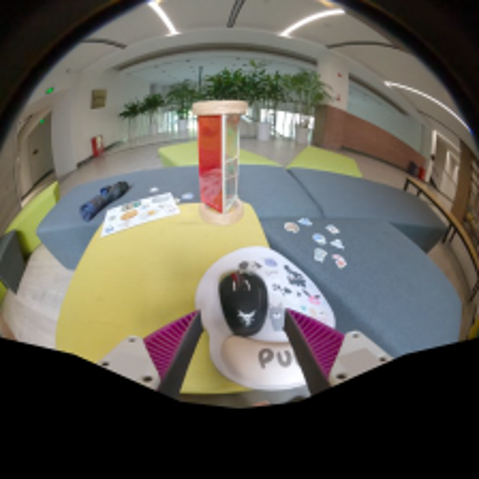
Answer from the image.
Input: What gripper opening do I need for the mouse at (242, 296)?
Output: Maybe 5.6cm.
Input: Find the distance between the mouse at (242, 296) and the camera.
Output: Looks like 22.7cm.
